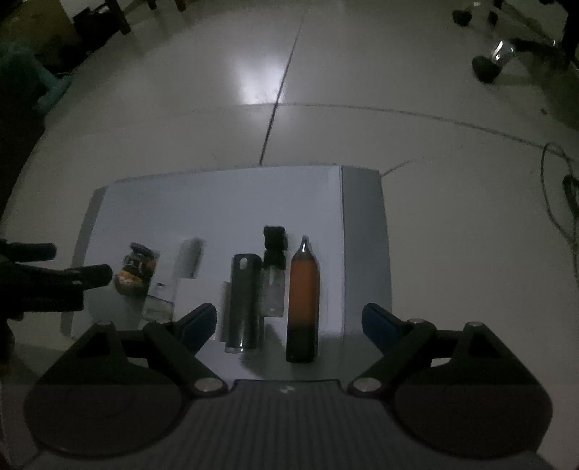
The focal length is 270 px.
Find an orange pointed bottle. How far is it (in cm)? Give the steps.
Location: (304, 299)
Edge pixels: (289, 299), (319, 300)
Span in the image = √((319 − 289)² + (300 − 299)²) = 30 px
Actual span ≈ 2.9 cm
Distance = focal length × actual span ÷ span in the image = 270 × 2.9 ÷ 30 = 26.1 cm
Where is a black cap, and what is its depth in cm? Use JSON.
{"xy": [274, 266], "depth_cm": 27.1}
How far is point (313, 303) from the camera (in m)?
0.25
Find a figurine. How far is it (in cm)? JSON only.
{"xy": [135, 270], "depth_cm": 27.3}
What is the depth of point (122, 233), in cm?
33.1
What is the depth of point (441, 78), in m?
0.38
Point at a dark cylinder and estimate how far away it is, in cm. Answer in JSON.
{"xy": [243, 299], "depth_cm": 25.0}
